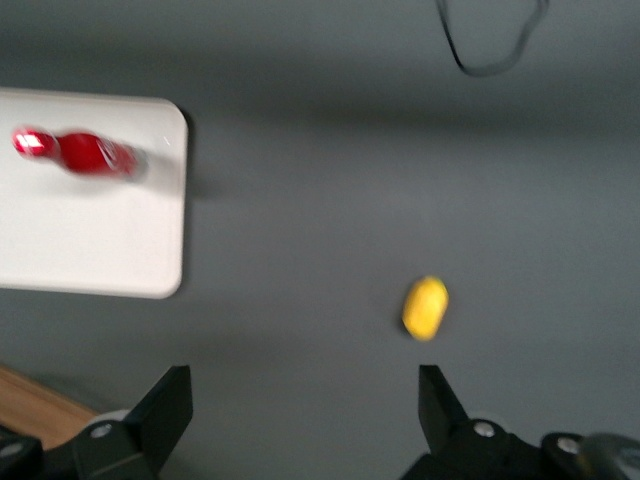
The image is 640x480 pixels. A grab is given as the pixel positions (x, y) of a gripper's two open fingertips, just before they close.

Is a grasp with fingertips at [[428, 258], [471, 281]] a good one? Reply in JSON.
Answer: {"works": false, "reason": "misses"}

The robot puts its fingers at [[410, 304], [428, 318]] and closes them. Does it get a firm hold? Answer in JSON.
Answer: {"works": false, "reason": "too_narrow"}

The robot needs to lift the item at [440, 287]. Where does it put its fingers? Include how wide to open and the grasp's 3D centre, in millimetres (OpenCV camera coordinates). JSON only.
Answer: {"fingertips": [[396, 300], [448, 306]], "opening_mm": 73, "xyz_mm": [136, 87, 532]}

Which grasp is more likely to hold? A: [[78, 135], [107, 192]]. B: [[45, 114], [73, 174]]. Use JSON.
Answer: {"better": "B", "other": "misses"}

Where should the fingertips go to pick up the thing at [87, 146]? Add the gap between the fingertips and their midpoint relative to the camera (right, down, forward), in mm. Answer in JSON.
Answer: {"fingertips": [[33, 175], [75, 127]], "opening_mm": 65, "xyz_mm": [-272, -89, 383]}

